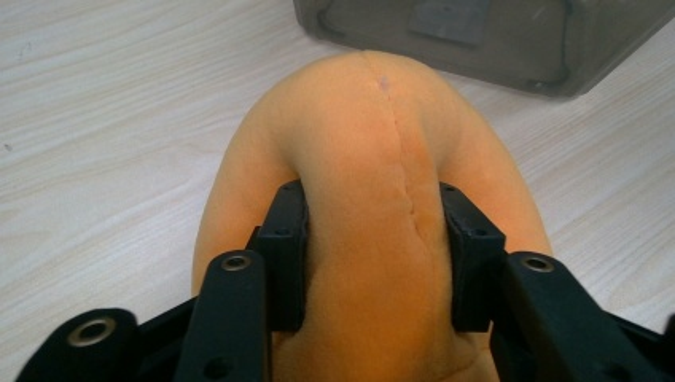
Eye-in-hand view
Give me the depth of the surface at 97,269.
(a) 0.164 m
(b) 0.260 m
a
the surface at 319,185 further than 0.056 m from cam
(a) Yes
(b) No
a
Is it the surface at 382,257 or the surface at 562,97 that's farther from the camera?
(a) the surface at 562,97
(b) the surface at 382,257
a
